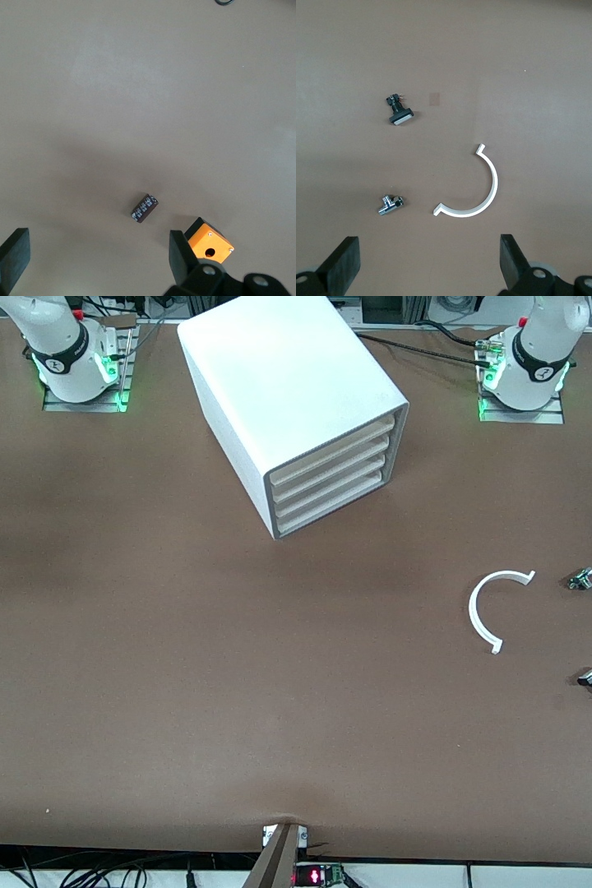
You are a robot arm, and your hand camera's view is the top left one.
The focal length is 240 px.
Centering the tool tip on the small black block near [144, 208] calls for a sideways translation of 73mm to the right.
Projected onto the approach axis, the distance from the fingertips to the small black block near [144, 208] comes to 341mm.
